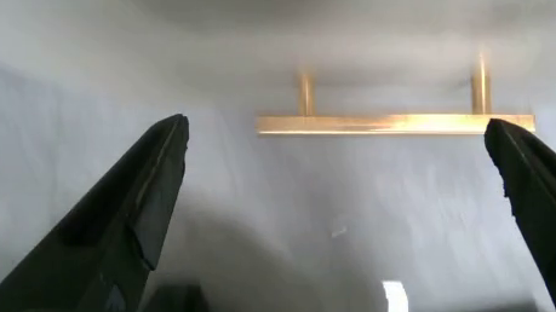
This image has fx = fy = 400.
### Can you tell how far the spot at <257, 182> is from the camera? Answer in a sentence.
The z-distance from the camera to the spot at <257, 182> is 11.7 in.

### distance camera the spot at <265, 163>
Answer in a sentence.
Judging by eye, the spot at <265, 163> is 11.6 in from the camera.

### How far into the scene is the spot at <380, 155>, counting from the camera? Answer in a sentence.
The camera sees the spot at <380, 155> at a depth of 11.4 in.

